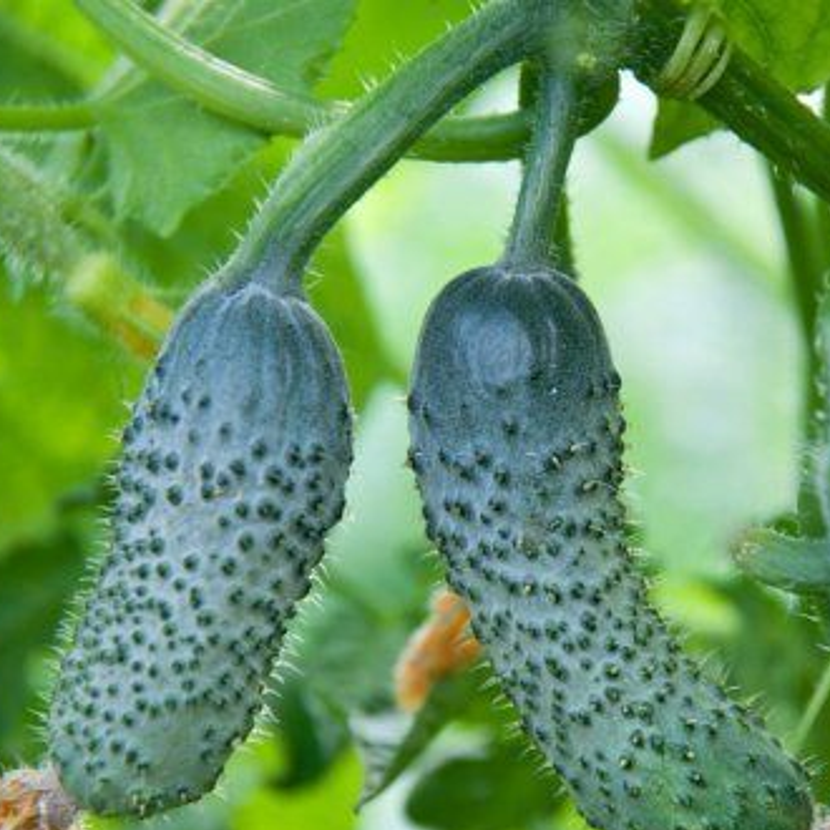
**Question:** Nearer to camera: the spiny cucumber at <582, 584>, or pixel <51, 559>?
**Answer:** The spiny cucumber at <582, 584>.

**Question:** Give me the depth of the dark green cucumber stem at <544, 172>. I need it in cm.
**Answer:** It's about 49.9 cm away.

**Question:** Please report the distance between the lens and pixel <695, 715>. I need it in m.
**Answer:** The camera is 0.499 m from pixel <695, 715>.

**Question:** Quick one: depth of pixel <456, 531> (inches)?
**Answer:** Somewhere near 19.7 in.

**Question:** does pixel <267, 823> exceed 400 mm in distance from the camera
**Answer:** Yes

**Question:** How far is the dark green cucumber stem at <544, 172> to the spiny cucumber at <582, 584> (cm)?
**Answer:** Straight line: 5.3 cm.

